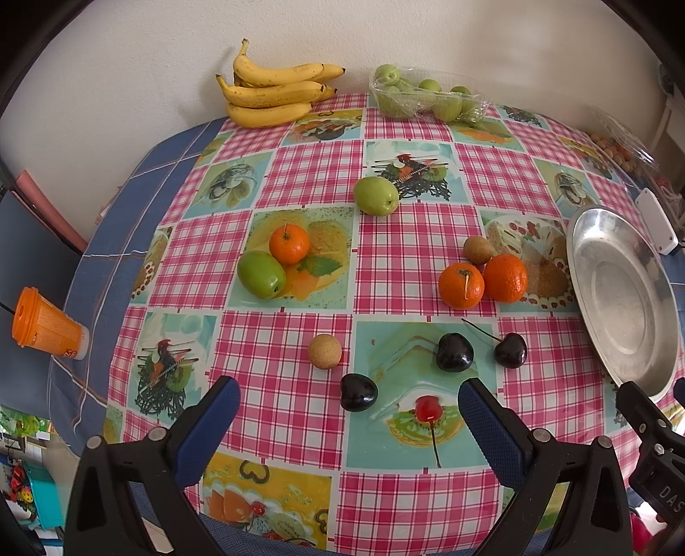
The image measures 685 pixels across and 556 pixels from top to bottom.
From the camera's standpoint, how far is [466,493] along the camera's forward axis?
0.461 feet

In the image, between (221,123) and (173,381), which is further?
(221,123)

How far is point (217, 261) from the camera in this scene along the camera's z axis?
0.257 meters

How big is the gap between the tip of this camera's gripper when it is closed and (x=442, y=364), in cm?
8.0

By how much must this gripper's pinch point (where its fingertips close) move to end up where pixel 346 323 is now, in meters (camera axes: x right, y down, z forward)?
(0.000, -0.017, 0.081)

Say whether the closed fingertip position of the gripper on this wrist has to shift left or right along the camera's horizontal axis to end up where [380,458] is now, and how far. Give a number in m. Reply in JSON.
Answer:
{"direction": "right", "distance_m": 0.024}

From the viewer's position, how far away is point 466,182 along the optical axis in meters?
0.261

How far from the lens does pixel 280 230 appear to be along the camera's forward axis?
223 mm

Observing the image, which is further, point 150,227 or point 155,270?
point 150,227

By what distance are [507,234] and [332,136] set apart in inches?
10.46

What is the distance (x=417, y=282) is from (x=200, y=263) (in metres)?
0.229

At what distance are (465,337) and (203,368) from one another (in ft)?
0.747

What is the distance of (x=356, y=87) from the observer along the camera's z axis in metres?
0.381

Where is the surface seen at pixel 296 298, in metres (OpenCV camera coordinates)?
(-0.044, -0.002, 0.226)

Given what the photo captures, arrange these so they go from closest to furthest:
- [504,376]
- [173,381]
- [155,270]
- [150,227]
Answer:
1. [504,376]
2. [173,381]
3. [155,270]
4. [150,227]

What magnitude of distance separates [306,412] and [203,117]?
64.8 centimetres

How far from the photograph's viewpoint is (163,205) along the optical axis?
325 mm

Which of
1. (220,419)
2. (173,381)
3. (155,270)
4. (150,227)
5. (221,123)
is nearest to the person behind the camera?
(220,419)

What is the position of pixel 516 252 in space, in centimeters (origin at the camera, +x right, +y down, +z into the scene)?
(16.6, -4.8, 21.8)

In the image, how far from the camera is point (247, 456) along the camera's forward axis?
0.173 meters

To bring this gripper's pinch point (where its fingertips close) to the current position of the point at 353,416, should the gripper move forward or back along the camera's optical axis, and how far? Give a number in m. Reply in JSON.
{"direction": "forward", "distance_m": 0.049}

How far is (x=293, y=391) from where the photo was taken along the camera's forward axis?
19.3cm

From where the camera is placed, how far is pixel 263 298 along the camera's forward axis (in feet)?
0.695

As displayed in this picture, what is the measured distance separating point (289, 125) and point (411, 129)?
0.669 ft

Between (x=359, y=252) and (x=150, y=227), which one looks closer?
(x=359, y=252)

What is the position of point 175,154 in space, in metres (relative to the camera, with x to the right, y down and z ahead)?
(-0.361, -0.309, 0.402)

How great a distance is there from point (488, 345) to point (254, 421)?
197 millimetres
